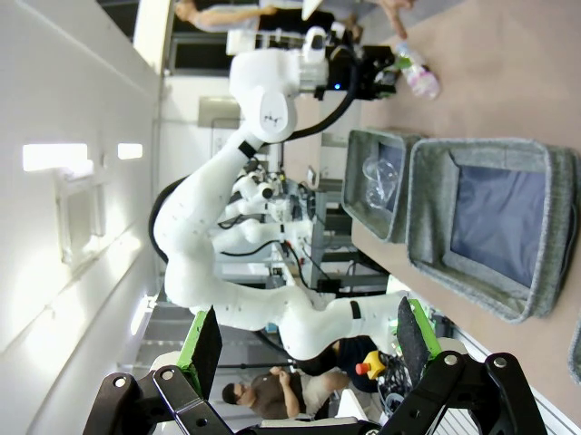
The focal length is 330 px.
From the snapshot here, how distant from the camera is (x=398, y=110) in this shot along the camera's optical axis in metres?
0.746

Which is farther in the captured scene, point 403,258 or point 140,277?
point 140,277

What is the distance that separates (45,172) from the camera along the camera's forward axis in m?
1.886

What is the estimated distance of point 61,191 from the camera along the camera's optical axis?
2.132 metres

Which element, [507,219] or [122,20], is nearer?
[507,219]

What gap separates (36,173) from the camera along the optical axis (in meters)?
1.768

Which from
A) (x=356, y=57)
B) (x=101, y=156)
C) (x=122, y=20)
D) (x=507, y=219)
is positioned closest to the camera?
(x=507, y=219)

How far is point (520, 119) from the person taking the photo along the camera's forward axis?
1.262ft

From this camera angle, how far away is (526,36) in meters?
0.338

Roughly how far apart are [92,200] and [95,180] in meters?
0.216

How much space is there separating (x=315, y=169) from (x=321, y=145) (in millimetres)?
152

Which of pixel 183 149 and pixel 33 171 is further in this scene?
pixel 183 149

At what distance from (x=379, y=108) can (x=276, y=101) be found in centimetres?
40.2

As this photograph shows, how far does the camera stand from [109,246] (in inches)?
126.60

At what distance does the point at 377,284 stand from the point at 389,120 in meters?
1.729

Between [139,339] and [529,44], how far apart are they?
15.257ft

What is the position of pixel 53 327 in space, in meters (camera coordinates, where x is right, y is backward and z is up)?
(-1.737, -1.920, -0.749)

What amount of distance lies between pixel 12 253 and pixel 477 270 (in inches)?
87.53

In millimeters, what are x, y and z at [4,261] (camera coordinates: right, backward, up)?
(-1663, -1406, -207)

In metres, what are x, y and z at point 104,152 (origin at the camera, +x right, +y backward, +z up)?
(-1.923, -3.038, 0.768)

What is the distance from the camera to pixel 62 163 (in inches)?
83.26

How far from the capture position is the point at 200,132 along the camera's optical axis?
5.367 metres

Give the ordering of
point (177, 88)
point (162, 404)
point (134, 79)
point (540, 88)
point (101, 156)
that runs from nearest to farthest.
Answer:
point (162, 404) → point (540, 88) → point (101, 156) → point (134, 79) → point (177, 88)
